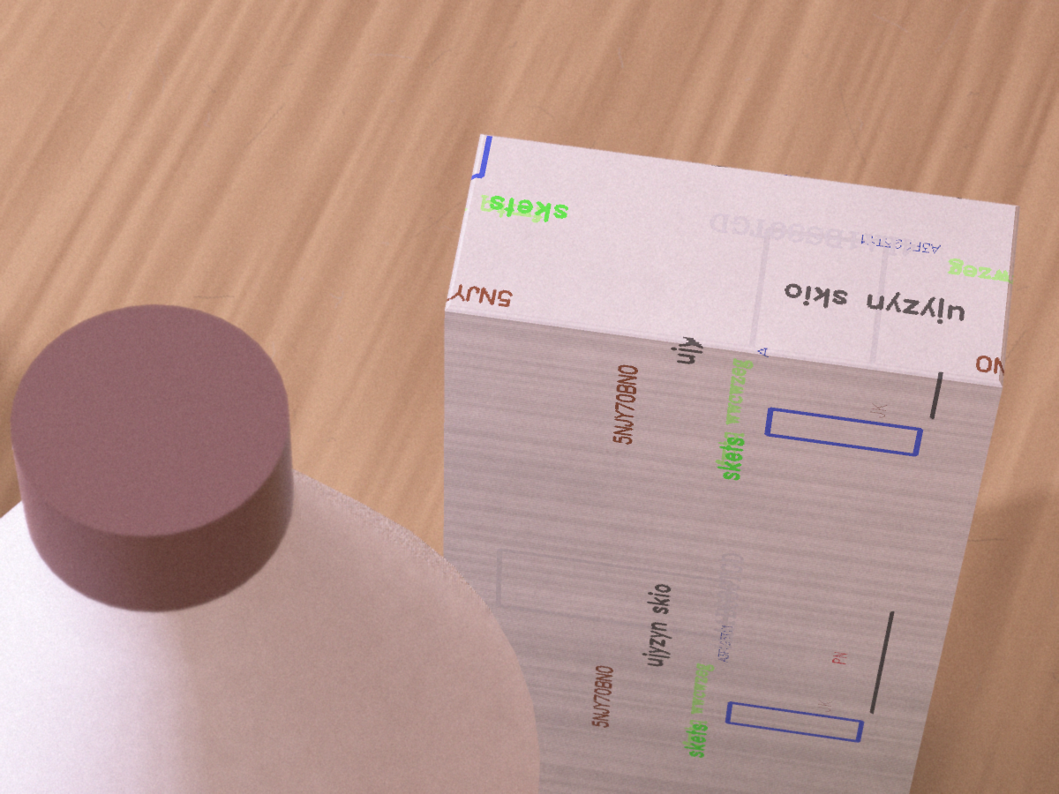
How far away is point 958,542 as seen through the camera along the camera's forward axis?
0.617m

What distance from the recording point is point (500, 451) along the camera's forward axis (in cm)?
61.5

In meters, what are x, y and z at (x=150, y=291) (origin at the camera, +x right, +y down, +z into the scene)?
(-0.081, -0.023, 0.785)

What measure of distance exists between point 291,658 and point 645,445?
0.657ft

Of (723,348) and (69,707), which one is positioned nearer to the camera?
(69,707)

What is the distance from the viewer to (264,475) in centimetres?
39.0

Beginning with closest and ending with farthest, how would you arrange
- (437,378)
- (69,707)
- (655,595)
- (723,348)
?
1. (69,707)
2. (723,348)
3. (655,595)
4. (437,378)

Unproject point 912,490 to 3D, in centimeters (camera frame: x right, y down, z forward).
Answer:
(6.3, 1.6, 60.6)

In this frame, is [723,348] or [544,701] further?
[544,701]

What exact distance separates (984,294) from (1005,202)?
22.0cm

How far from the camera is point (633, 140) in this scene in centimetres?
81.0

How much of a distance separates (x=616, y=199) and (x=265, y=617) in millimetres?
200

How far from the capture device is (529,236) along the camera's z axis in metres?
0.592

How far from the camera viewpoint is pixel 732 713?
67.7cm

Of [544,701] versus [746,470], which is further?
[544,701]

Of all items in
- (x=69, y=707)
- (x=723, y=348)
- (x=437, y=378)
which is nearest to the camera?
(x=69, y=707)

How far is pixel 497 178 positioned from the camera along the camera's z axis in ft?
1.962

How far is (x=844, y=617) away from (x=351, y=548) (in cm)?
22.8

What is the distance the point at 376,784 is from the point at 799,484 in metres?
0.195

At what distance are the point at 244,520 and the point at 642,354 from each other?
201 millimetres

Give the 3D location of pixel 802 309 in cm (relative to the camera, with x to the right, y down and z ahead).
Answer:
(4.4, -1.4, 58.5)

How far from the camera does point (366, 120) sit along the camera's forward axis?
812 millimetres

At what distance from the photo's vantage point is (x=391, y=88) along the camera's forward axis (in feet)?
2.681
